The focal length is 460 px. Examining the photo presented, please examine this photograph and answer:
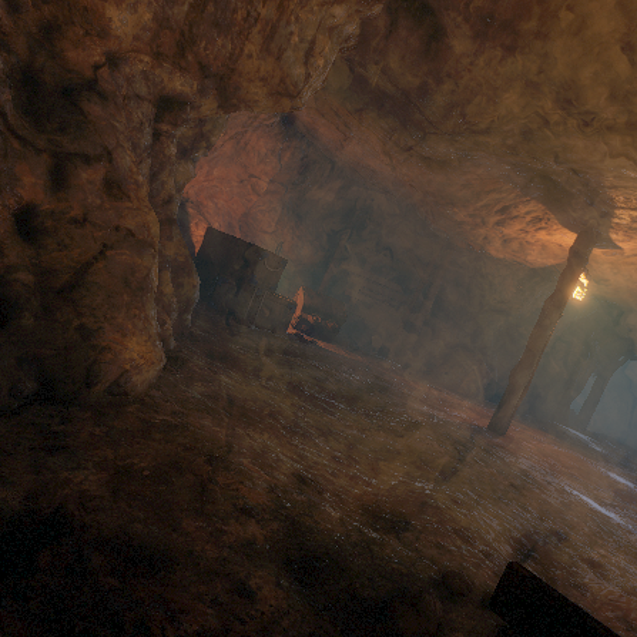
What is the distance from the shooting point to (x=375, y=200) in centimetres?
1589

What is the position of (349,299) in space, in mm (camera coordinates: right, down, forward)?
(1111, -637, 16191)

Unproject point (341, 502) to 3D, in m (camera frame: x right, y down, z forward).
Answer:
(0.17, 1.39, 3.41)

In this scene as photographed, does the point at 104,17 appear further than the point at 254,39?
No

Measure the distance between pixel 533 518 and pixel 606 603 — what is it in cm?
155

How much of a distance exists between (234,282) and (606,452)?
13832mm

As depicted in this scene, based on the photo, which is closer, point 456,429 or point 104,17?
point 104,17

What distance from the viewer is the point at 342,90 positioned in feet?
27.7

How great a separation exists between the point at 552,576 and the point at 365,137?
9.26 meters

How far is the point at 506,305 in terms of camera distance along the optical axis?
52.5 ft

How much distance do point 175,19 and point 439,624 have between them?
5368 millimetres

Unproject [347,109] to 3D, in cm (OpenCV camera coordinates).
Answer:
(55, -406, 896)

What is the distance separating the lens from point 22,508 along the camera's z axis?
6.62 ft

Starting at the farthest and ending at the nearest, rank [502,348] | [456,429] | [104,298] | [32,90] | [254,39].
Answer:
[502,348]
[456,429]
[254,39]
[32,90]
[104,298]

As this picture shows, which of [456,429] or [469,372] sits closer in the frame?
[456,429]

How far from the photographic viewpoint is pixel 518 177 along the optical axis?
8861 mm

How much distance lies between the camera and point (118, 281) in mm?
3751

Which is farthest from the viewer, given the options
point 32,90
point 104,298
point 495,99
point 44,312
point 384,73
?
point 384,73

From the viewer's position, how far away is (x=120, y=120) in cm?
433

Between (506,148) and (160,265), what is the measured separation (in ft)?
18.2

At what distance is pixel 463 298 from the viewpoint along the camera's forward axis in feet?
55.8

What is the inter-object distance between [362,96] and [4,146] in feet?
21.1

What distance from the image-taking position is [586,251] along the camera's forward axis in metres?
9.68
